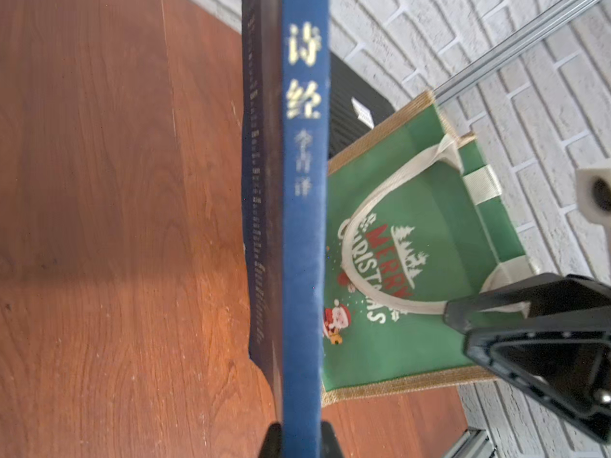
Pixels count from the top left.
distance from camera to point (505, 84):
71.8 centimetres
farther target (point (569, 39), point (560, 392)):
Point (569, 39)
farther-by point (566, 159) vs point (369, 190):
29.1 centimetres
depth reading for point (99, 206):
28.3 centimetres
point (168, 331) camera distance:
28.7 centimetres
